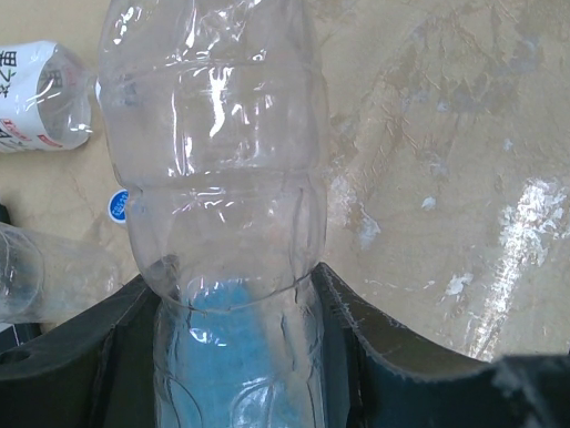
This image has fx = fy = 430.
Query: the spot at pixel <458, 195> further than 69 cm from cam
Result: No
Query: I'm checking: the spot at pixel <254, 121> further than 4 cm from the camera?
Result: Yes
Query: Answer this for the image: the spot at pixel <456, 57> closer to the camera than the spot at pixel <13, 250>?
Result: No
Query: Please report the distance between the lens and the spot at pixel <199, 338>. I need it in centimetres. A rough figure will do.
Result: Somewhere near 9 cm.
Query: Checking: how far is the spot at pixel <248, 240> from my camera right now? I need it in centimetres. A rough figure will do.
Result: The camera is 9 cm from the spot at pixel <248, 240>.
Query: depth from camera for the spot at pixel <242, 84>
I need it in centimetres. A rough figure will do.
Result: The depth is 9 cm.
